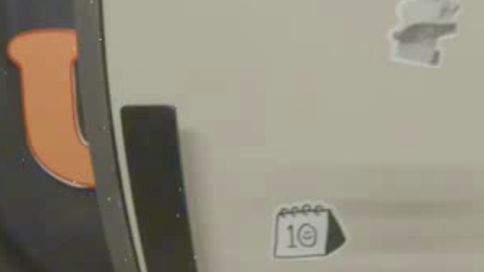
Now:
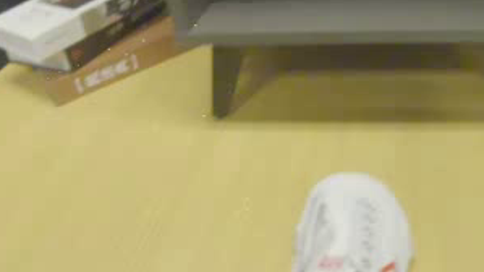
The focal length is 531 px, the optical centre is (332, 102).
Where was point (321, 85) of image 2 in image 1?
out of view
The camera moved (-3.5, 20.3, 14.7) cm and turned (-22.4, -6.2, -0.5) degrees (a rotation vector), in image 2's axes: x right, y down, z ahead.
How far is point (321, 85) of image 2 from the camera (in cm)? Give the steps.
In image 1: out of view, so can't triangulate
Depth by eye ≈ 64.0 cm
